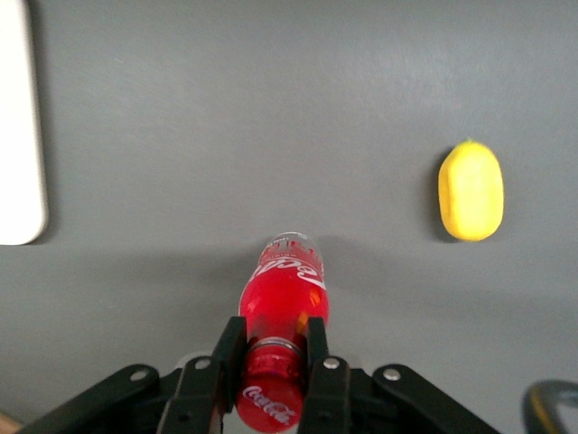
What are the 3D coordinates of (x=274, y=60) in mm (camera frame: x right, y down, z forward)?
(-18, -148, 327)

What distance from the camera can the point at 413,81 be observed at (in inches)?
12.61

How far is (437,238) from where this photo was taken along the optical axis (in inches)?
13.30

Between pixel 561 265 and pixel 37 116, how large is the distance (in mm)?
539

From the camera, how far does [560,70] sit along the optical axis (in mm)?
309

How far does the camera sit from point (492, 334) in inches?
13.65

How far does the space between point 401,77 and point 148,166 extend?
25.9cm

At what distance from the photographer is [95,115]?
1.133ft

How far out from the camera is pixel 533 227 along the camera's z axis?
1.081 feet

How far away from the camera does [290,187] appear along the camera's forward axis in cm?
34.1

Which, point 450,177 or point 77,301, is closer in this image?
point 450,177

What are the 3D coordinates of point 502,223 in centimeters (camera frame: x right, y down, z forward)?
(20.1, 0.6, 33.1)

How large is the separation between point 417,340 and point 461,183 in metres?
0.17

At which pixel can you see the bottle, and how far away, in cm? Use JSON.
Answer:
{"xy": [282, 293], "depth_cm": 16.7}

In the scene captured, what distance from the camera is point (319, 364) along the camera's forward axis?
4.25 inches

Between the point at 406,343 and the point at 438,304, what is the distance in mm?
51

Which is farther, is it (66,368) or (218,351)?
(66,368)

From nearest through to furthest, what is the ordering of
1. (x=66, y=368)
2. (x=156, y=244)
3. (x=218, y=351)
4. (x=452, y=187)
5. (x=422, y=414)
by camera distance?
(x=422, y=414) < (x=218, y=351) < (x=452, y=187) < (x=156, y=244) < (x=66, y=368)
